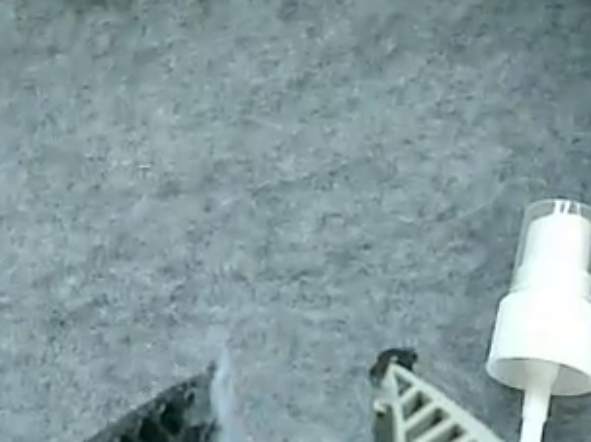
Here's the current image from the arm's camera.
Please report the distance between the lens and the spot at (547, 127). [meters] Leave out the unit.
0.234
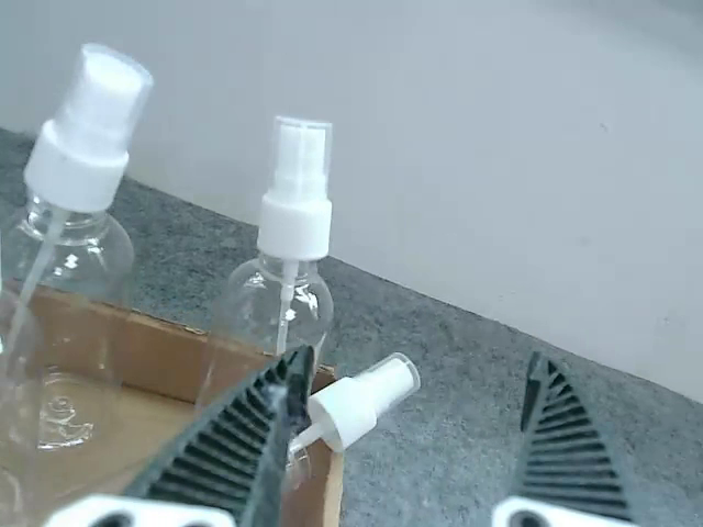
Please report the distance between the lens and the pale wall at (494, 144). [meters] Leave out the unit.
0.312
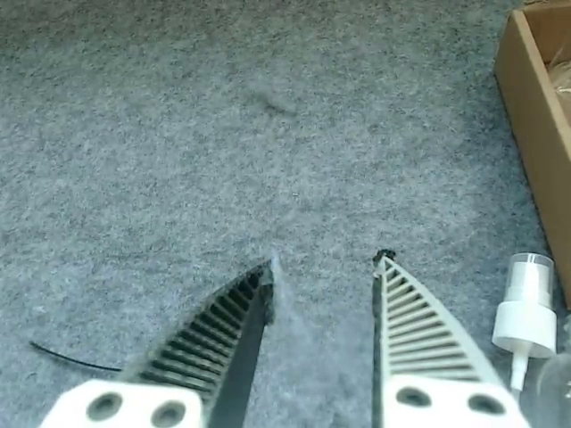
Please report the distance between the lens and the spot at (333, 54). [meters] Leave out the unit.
0.271
